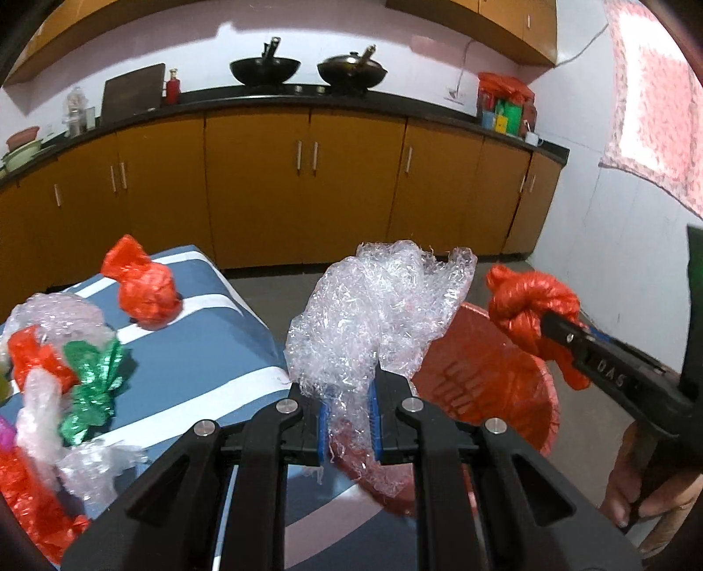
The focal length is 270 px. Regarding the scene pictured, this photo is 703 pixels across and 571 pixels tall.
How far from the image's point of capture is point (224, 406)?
18.9 cm

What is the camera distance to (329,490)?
147mm

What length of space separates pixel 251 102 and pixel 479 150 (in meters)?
0.978

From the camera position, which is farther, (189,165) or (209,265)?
(189,165)

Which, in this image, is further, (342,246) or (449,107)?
(449,107)

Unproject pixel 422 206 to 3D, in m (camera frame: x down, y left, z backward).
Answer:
(-0.353, -0.319, -1.150)

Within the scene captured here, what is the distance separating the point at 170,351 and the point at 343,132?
918 mm

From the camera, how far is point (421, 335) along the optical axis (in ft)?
0.358

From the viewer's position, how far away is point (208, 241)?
0.981 meters

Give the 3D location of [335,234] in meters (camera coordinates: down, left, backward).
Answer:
(-0.214, 0.064, -1.131)

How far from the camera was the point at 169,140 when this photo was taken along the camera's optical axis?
0.699 metres

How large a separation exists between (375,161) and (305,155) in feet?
0.901

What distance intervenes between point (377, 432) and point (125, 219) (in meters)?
1.211

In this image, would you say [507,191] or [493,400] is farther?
[507,191]

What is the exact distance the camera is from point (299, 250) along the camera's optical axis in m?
1.131

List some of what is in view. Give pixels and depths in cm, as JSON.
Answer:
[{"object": "red plastic tub", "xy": [492, 391], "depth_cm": 32.0}, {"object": "blue-and-white striped table", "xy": [207, 352], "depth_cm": 23.0}, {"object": "red bag", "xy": [143, 286], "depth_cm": 21.7}]

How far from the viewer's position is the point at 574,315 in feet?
0.511

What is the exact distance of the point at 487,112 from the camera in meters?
1.280
